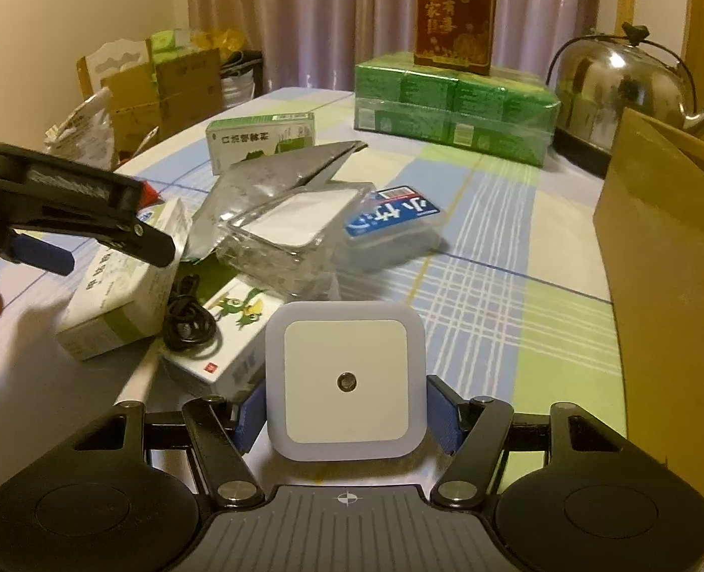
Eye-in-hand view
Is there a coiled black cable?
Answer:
Yes, there is one.
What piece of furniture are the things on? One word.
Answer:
Table
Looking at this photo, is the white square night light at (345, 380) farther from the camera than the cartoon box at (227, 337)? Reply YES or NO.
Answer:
NO.
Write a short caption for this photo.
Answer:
A black gripper holds a white rounded-square device over a cluttered table.
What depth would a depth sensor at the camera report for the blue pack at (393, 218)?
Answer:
About 0.249 meters.
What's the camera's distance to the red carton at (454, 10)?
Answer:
About 0.369 meters.
